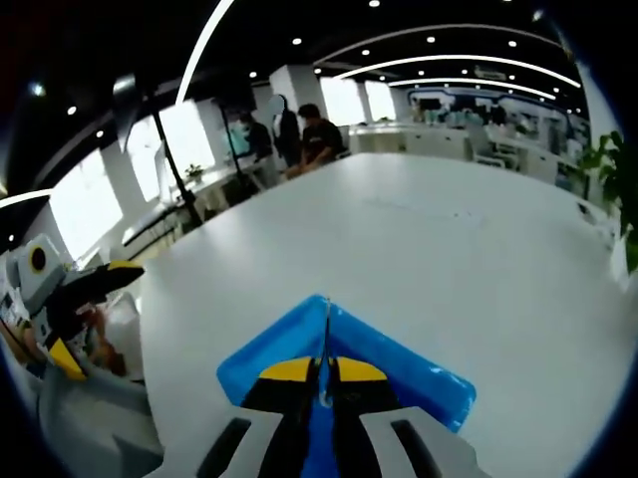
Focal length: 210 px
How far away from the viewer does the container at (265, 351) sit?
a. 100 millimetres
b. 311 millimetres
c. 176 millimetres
c.
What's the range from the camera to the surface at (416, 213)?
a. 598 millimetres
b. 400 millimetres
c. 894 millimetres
b.
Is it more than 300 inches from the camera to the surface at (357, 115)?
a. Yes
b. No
b.
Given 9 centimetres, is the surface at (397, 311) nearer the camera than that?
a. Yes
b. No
b.
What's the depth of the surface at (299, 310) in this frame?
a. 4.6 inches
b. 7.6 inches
b.
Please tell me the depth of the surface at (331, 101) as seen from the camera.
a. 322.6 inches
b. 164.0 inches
b.
